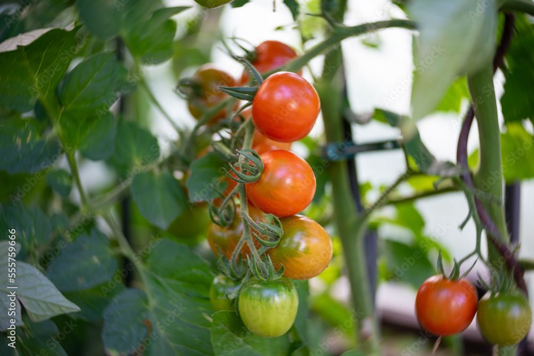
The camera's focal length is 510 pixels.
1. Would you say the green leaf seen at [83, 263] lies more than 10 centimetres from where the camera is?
Yes.
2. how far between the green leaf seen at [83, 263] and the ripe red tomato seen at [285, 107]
16.4 centimetres.
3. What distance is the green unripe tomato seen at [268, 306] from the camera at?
21.6 centimetres.
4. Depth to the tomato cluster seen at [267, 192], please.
22.5 centimetres.
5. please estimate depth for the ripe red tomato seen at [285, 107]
22.2 centimetres.
